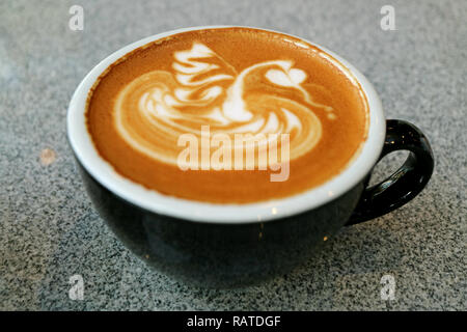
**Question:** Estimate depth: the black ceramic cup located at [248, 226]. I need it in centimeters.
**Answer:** Around 20.9 cm

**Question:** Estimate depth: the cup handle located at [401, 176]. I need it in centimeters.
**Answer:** Around 26.1 cm

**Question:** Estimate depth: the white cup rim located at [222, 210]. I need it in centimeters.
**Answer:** Around 20.9 cm

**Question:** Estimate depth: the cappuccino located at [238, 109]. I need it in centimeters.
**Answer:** Around 25.2 cm

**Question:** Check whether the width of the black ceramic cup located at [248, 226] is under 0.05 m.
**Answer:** No

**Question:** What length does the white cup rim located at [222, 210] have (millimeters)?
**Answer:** Around 95 mm

